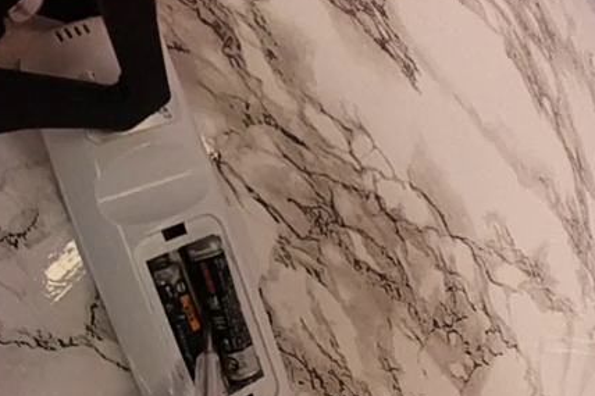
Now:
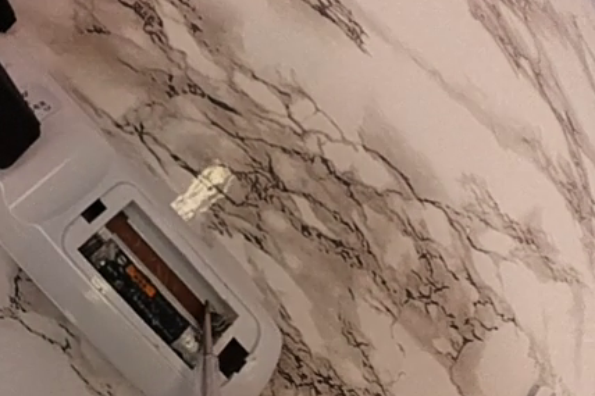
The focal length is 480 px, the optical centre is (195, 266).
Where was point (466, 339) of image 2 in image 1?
[476, 364]
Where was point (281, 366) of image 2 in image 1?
[327, 389]
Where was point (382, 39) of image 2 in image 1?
[431, 77]
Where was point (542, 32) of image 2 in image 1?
[563, 71]
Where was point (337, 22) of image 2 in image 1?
[394, 58]
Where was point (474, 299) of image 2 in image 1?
[486, 328]
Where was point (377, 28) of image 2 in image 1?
[427, 65]
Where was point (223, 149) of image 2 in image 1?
[292, 183]
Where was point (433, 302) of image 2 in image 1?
[453, 330]
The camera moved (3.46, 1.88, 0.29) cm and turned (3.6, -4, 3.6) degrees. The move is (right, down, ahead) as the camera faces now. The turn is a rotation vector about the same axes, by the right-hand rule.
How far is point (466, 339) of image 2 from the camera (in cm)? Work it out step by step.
Same point in image 1: (476, 364)
Lens distortion: too large to triangulate
Estimated depth ≈ 19.0 cm
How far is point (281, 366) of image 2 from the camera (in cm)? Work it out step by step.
Same point in image 1: (327, 389)
Lens distortion: too large to triangulate
Estimated depth ≈ 16.2 cm
